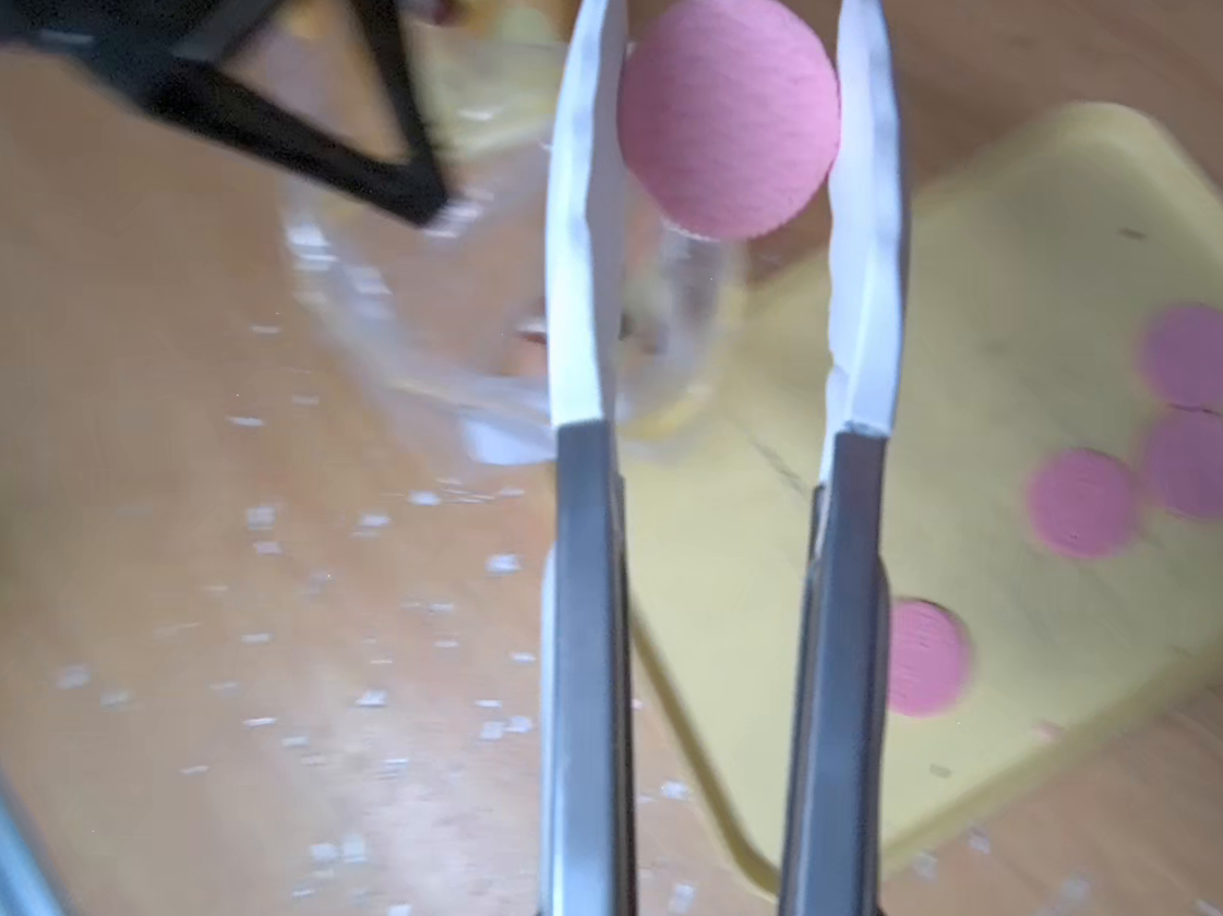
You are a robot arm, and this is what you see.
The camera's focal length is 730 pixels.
Width of the pink cookie at x=730, y=80 please.
[a] 3 cm
[b] 7 cm
Answer: a
Depth-wise, the pink cookie at x=730, y=80 or the yellow tray: which comes first?
[a] the yellow tray
[b] the pink cookie
Answer: b
